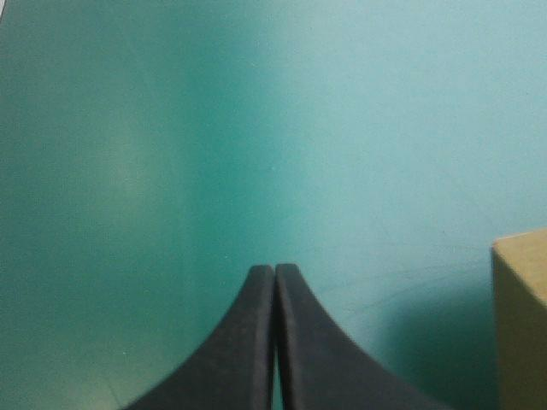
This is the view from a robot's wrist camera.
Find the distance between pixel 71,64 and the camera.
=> about 15.6 inches
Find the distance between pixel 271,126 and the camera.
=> about 14.2 inches
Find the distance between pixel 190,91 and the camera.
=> about 14.9 inches
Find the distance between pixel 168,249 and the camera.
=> about 12.7 inches
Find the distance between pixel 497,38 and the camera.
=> about 15.3 inches
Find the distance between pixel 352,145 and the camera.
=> about 13.8 inches
